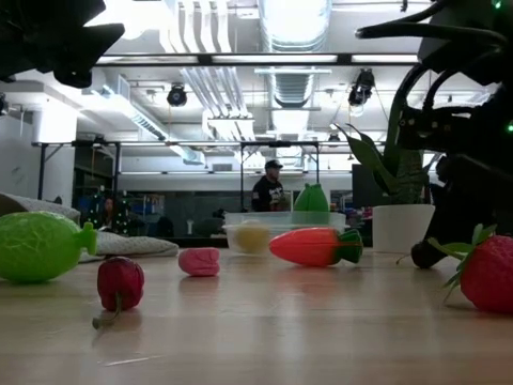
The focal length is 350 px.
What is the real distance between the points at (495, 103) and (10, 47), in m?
0.464
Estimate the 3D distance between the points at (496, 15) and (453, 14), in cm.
2.7
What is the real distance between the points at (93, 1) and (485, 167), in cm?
39.4
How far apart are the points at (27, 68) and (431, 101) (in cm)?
41.9
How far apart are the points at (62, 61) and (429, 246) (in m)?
0.453
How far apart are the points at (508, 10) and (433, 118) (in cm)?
8.5
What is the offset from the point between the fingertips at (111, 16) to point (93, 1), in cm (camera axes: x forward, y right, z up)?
-2.9, -0.4, 0.1
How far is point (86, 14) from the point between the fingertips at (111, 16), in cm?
3.7
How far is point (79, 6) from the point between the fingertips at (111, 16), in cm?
3.8
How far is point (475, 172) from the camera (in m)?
0.226
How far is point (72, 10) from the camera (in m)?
0.350
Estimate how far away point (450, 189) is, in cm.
23.2
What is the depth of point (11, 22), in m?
0.329
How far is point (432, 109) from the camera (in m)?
0.283
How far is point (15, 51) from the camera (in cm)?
35.7
